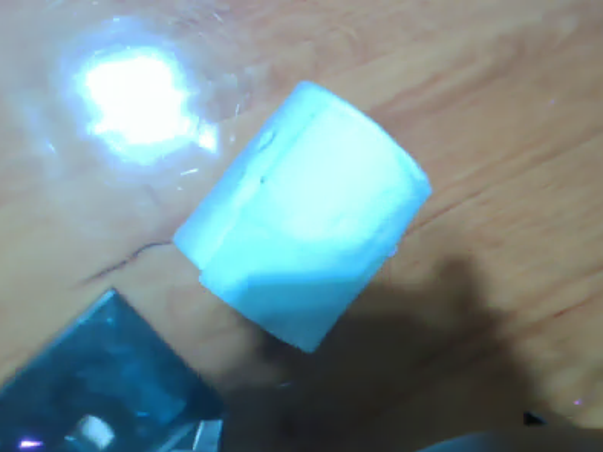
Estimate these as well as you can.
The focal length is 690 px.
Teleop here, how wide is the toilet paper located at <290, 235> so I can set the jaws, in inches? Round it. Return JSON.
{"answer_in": 4}
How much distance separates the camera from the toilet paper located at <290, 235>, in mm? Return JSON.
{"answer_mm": 324}
